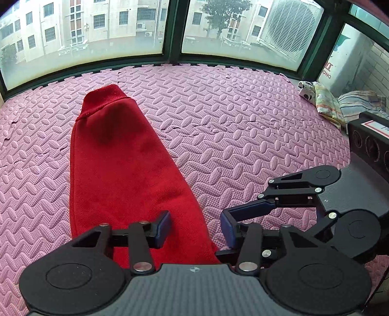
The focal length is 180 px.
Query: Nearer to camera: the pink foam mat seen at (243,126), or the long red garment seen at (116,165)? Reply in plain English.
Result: When the pink foam mat seen at (243,126) and the long red garment seen at (116,165) are compared by distance to the camera, the closer is the long red garment.
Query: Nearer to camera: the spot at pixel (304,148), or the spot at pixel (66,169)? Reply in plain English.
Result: When the spot at pixel (304,148) and the spot at pixel (66,169) are compared by distance to the camera, the closer is the spot at pixel (66,169).
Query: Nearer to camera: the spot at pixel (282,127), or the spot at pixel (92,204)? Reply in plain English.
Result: When the spot at pixel (282,127) and the spot at pixel (92,204) are compared by distance to the camera, the closer is the spot at pixel (92,204).
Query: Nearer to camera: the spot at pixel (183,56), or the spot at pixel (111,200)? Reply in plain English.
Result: When the spot at pixel (183,56) and the spot at pixel (111,200) are compared by distance to the camera, the closer is the spot at pixel (111,200).
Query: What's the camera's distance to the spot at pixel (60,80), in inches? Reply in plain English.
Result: The distance between the camera and the spot at pixel (60,80) comes out to 14.0 in.
